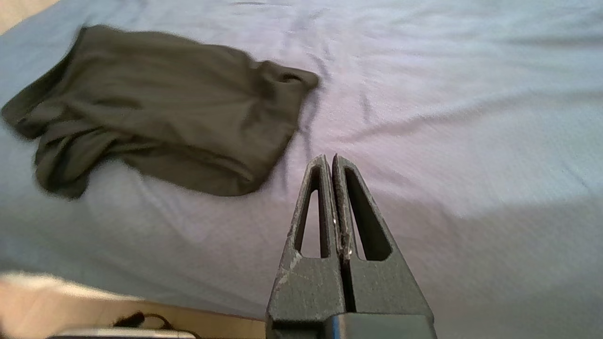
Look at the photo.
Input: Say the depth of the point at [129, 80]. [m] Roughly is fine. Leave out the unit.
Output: 0.38
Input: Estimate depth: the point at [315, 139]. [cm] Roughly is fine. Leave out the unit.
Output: 34
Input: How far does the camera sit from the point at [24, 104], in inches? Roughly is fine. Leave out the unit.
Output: 14
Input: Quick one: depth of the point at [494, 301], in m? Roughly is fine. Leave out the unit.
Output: 0.25
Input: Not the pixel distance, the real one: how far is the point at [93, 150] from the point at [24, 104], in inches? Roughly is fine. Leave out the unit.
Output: 5
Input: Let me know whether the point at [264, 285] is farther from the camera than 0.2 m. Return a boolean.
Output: true
